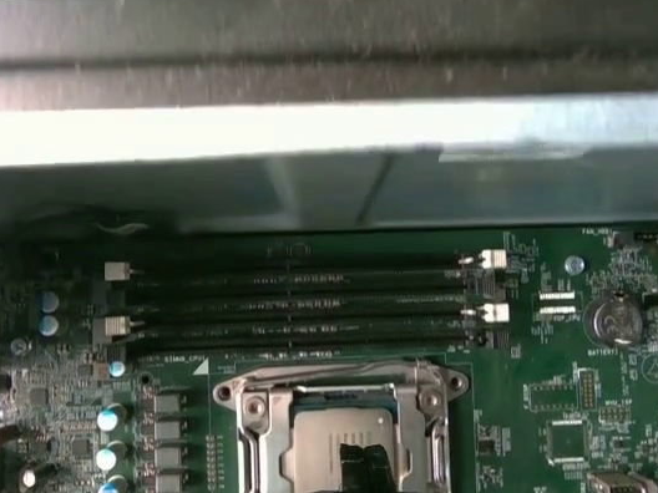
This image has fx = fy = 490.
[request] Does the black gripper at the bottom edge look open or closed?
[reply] It looks closed
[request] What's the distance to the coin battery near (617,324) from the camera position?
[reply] 7.7 in
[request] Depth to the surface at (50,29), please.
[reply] 2.1 in
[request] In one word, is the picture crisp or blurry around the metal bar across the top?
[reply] Blurry
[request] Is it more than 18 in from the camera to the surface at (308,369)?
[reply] Nope
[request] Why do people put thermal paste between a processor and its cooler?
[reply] To help heat transfer
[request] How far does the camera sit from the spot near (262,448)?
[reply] 7.4 in
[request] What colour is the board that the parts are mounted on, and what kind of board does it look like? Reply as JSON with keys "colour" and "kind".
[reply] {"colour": "green", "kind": "computer motherboard"}
